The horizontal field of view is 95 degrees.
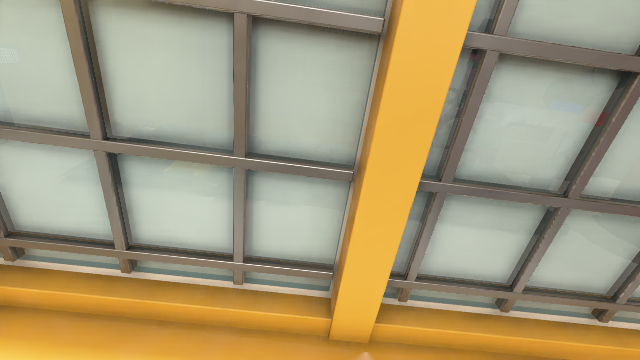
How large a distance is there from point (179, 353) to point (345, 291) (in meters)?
0.193

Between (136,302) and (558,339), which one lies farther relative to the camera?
(558,339)

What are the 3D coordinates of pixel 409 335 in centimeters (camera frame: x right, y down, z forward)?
(10.9, 19.0, 36.1)

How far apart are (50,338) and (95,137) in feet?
0.756

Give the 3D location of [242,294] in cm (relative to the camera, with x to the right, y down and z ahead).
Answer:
(-9.6, 14.1, 36.5)

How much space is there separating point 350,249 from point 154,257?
22.0cm

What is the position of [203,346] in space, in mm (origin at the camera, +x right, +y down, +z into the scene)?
(-131, 187, 332)

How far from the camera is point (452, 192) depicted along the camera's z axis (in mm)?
291

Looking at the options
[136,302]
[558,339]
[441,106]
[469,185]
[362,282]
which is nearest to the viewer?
[441,106]

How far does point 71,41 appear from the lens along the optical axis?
23.4cm

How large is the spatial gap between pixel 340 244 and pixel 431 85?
0.641 ft

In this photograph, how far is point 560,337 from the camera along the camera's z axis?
14.57 inches

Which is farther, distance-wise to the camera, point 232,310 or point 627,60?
point 232,310

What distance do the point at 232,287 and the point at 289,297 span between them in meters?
0.073

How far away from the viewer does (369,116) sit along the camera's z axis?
0.268 meters

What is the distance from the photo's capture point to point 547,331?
37.6cm

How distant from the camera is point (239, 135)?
0.268 meters

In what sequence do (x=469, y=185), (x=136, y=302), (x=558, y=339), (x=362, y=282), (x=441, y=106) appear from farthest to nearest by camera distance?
(x=558, y=339) → (x=136, y=302) → (x=362, y=282) → (x=469, y=185) → (x=441, y=106)

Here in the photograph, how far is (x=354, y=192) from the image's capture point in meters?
0.298

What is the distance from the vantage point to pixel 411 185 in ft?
0.862

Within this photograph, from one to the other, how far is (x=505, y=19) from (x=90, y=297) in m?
0.490

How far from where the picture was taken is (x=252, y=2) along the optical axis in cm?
22.0
